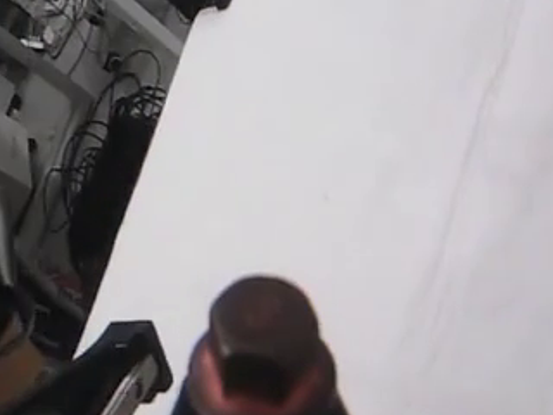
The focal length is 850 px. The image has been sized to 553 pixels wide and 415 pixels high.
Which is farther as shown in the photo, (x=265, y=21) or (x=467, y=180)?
(x=265, y=21)

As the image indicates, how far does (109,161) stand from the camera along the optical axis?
1.416 m

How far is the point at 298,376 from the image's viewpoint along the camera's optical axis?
3.60 inches

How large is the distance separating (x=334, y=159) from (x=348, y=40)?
8.5 cm

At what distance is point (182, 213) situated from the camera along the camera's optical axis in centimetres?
61.9

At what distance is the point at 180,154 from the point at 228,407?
0.568 metres

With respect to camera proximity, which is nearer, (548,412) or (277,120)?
(548,412)

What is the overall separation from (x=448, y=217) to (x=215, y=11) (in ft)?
1.097

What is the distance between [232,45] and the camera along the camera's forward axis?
0.649m

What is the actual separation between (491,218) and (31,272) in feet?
2.580

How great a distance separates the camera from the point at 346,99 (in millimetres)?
519

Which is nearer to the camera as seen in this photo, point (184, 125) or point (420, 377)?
point (420, 377)

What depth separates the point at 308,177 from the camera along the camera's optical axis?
521 millimetres

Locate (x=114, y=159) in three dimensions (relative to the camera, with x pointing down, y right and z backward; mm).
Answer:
(-79, -269, -1420)

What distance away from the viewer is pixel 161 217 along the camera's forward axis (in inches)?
25.19

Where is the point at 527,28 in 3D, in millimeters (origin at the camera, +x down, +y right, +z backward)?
(-90, 126, -427)

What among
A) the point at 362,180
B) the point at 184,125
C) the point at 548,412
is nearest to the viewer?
the point at 548,412

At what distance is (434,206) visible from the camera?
1.420ft

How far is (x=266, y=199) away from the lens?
0.546 metres

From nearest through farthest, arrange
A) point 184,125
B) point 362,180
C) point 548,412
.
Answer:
point 548,412, point 362,180, point 184,125

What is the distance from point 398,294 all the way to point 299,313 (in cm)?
34.4

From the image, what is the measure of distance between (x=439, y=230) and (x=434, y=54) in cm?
10.9

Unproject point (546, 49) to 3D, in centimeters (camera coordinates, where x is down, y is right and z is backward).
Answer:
(-7.7, 13.1, -41.2)
